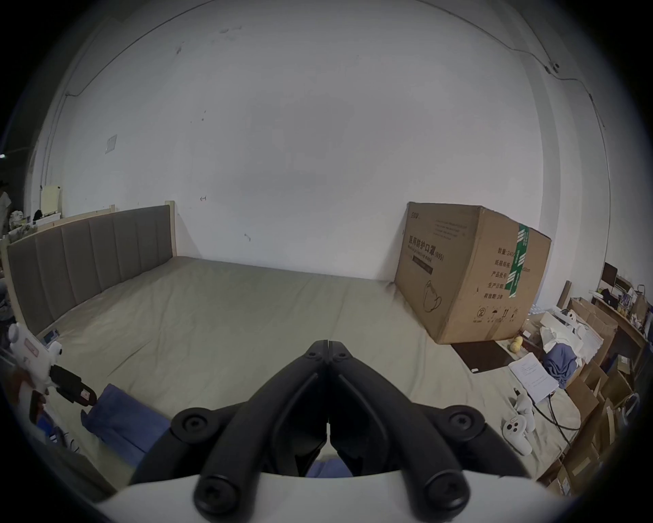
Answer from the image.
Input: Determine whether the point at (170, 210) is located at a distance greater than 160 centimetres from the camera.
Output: No
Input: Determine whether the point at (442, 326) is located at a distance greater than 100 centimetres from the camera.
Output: No
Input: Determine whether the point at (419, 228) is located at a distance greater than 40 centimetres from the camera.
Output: Yes
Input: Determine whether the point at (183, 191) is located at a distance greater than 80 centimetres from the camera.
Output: Yes
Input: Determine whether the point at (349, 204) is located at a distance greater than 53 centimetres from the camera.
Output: Yes
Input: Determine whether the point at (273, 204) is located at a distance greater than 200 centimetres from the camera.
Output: No
